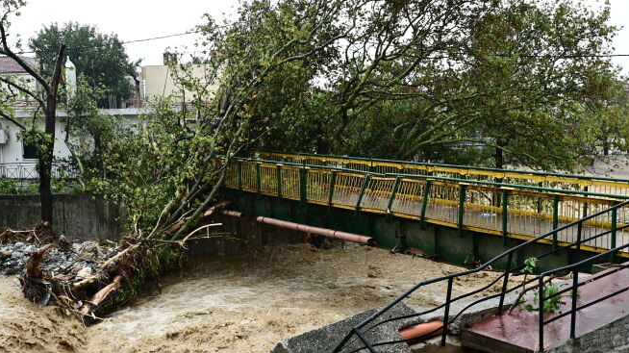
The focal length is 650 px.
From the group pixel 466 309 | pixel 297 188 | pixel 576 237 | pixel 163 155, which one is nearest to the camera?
pixel 466 309

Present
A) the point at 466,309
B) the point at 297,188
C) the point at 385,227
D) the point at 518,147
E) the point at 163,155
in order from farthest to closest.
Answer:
the point at 518,147
the point at 163,155
the point at 297,188
the point at 385,227
the point at 466,309

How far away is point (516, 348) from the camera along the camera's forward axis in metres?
6.58

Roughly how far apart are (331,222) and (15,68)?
27.0 meters

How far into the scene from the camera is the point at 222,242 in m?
21.1

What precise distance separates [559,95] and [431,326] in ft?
51.9

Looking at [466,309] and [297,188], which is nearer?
[466,309]

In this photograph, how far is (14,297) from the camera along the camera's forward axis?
1378 cm

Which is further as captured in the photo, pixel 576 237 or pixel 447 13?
pixel 447 13

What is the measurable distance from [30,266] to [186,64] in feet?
27.3

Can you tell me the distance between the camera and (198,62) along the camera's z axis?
66.5ft

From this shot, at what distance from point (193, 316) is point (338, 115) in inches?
359

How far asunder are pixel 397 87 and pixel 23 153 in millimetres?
15987

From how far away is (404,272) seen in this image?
64.4ft

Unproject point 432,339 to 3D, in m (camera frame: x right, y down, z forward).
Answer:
(1.27, 1.76, 6.94)

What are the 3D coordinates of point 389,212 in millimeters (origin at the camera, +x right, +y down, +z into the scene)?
(1406, 669, 12108)

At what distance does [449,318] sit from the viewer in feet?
23.4

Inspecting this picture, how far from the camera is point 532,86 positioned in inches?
816

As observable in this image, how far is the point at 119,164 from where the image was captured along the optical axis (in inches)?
729

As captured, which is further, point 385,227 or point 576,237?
point 385,227

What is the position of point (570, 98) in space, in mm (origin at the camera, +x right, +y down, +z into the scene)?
(8091, -2447, 20708)

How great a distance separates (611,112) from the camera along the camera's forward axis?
64.7ft

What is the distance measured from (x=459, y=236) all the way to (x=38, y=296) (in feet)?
30.1
